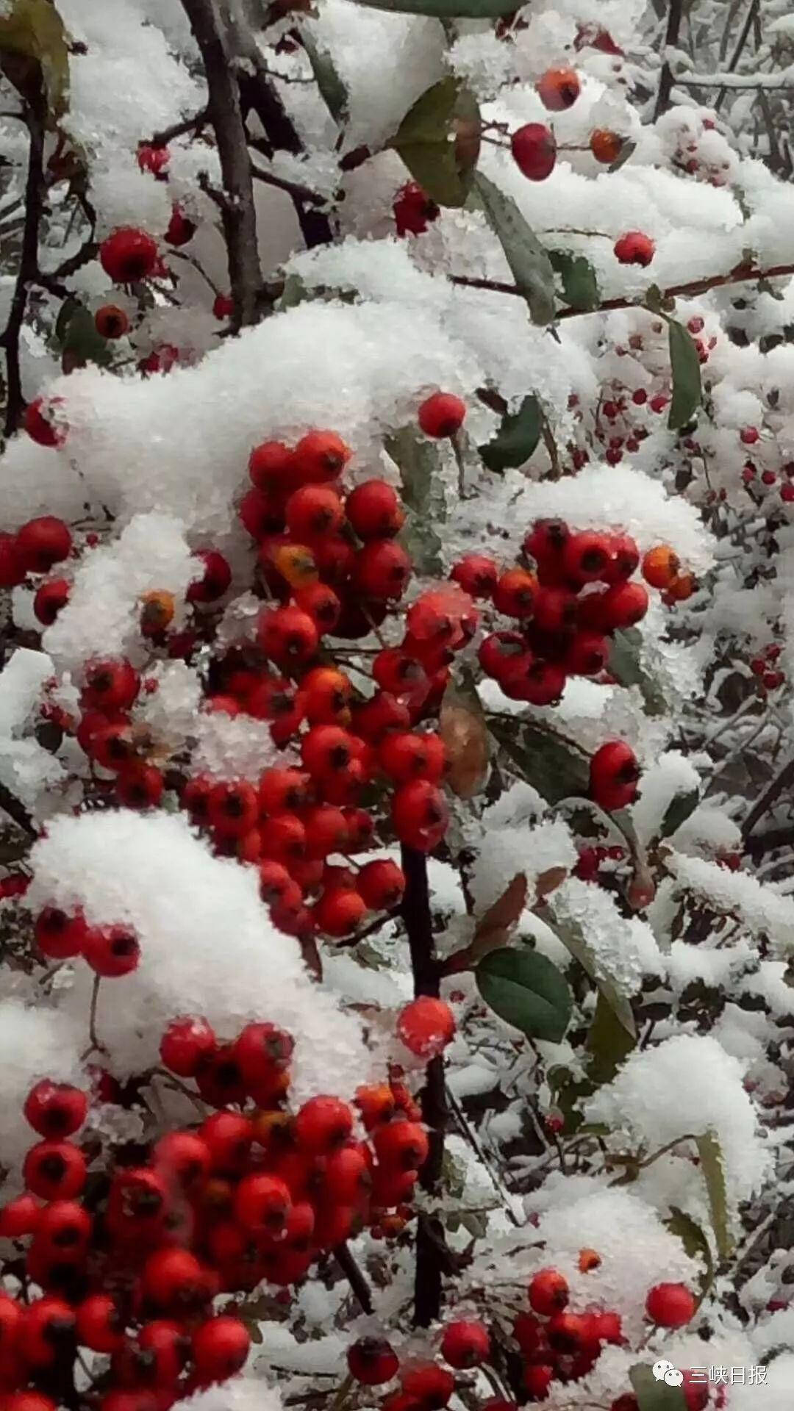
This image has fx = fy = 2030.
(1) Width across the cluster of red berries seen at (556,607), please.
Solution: 25 mm
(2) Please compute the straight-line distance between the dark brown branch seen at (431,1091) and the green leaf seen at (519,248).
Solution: 114 mm
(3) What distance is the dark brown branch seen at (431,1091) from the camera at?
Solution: 279 mm
